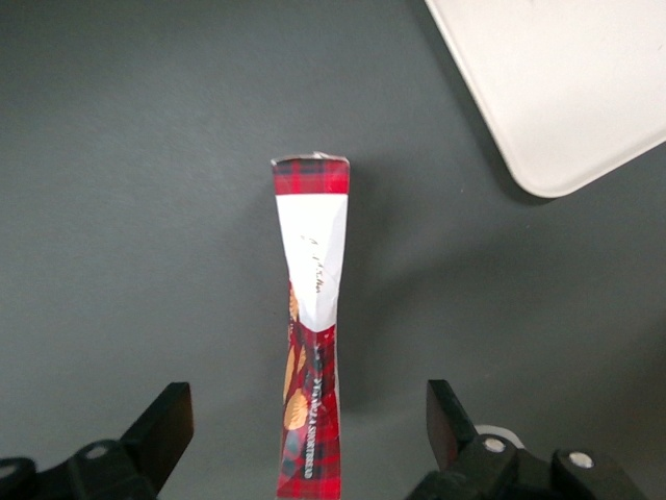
What does the arm have to do, in the gripper's frame, to bring its fingertips to the box at (313, 333)? Use a full sentence. Answer: From the current fingertip position, the box at (313, 333) is reached by moving 0.0 inches right, 0.0 inches up and 2.2 inches forward.
What two moves in the plane perpendicular to the gripper's axis would put the TCP in line with the tray at (562, 84)? Use a full sentence. Answer: Pointing the fingers straight at the tray at (562, 84) calls for a shift of 7.0 inches right and 6.0 inches up.
how much further forward from the fingertips to the tray at (562, 84)
Use a full sentence. Answer: The approach-axis offset between the TCP and the tray at (562, 84) is 6.1 inches.
